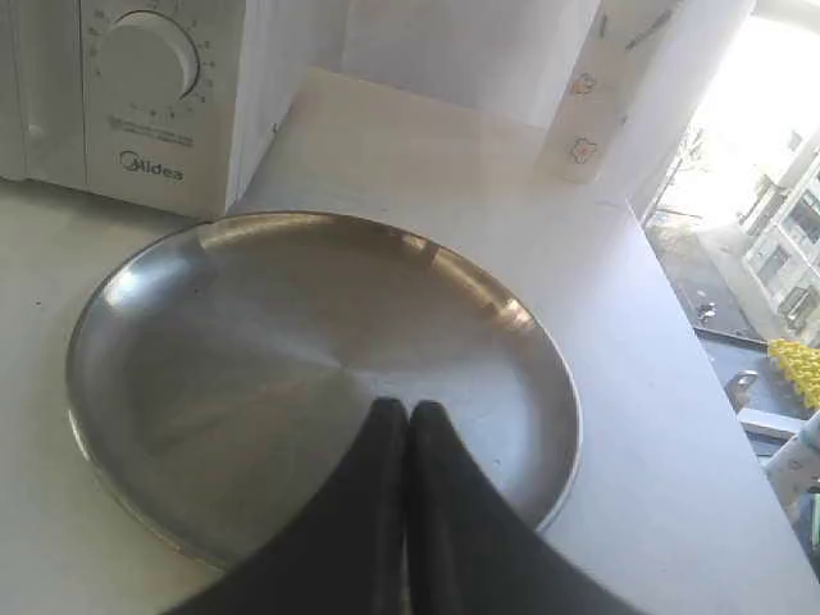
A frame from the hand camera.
forward reach from the gripper tips to the tray located at [256, 372] (centimetres): 20.0
L/R of the tray located at [256, 372] w.r.t. gripper: left
